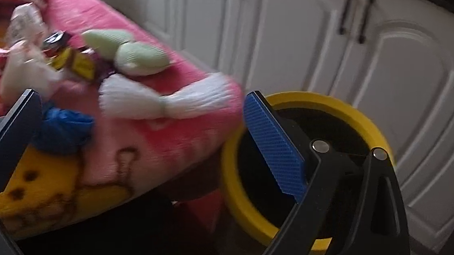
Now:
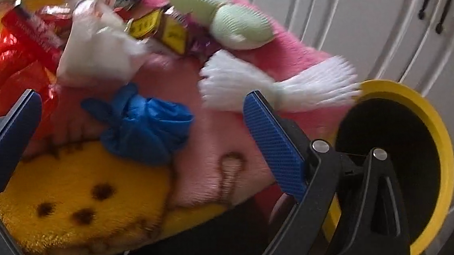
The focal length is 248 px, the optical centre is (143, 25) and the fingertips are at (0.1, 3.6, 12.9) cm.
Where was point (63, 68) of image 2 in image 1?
[1, 89]
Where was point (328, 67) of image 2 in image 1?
[208, 82]
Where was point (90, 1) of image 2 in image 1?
[22, 42]
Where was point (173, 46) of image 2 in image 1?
[83, 75]
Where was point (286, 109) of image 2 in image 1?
[173, 115]
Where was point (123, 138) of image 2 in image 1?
[43, 136]
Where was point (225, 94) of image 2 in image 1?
[118, 104]
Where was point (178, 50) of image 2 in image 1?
[87, 77]
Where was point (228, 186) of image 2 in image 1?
[124, 171]
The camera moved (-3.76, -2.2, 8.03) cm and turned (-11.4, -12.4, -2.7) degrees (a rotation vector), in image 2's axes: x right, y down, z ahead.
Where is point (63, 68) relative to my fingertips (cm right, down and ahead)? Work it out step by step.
Same point in image 1: (1, 89)
Lens distortion: too large to triangulate
Depth: about 19.3 cm
Right of the camera: about -6.5 cm
Down from the camera: about 3.5 cm
Offset = (right, down, depth) - fingertips = (-6.5, 3.5, 19.3) - (0.1, 3.6, 12.9) = (-6.6, -0.1, 6.4) cm
Between the fingers? no
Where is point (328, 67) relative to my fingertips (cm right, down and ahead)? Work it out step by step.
Same point in image 1: (208, 82)
Lens distortion: too large to triangulate
Depth: about 17.4 cm
Right of the camera: about 16.6 cm
Down from the camera: about 3.8 cm
Offset = (right, down, depth) - fingertips = (16.6, 3.8, 17.4) - (0.1, 3.6, 12.9) = (16.5, 0.2, 4.5) cm
Between the fingers? no
